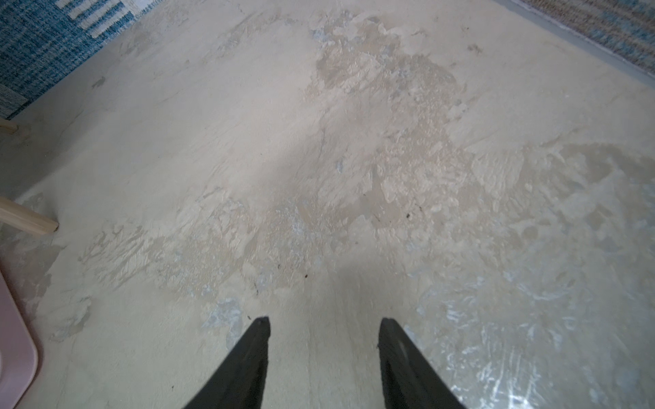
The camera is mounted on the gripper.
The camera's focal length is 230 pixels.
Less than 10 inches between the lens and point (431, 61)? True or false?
true
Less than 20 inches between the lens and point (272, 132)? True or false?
true
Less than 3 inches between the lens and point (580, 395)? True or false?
false
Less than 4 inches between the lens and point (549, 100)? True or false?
false
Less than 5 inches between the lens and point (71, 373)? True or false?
false
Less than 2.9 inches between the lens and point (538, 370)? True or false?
false
